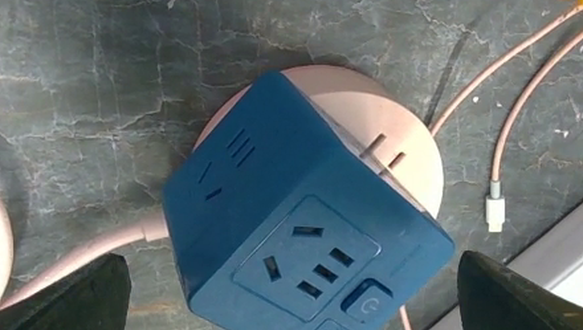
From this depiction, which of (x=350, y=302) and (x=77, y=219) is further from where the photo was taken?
(x=77, y=219)

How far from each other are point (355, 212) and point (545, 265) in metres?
0.192

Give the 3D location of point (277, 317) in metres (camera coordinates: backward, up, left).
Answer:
(-0.155, -0.042, 0.004)

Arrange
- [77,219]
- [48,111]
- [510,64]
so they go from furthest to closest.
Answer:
[510,64] > [77,219] > [48,111]

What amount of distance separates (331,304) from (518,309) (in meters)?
0.062

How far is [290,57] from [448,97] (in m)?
0.075

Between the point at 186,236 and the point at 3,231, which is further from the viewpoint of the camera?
the point at 3,231

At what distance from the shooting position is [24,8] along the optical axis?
0.184 metres

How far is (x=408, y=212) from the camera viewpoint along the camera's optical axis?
6.04 inches

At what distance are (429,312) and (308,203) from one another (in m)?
0.195

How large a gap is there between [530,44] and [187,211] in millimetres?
161

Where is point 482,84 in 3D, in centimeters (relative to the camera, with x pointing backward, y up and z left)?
(-25.1, 3.5, -8.4)

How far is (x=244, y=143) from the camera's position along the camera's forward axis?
16.7cm

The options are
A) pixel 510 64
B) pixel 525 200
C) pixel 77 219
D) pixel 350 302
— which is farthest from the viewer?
pixel 525 200

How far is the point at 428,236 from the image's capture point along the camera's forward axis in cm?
15.9

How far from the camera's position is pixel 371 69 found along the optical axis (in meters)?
0.231

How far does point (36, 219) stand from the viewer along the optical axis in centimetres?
21.6

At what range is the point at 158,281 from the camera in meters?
0.246

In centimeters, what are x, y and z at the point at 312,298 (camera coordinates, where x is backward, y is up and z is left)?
(-15.6, -3.7, -0.6)

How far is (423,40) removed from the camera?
232mm

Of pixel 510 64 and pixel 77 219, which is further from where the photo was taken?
pixel 510 64

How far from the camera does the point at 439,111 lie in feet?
0.822

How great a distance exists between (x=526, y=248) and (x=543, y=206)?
1.06 inches
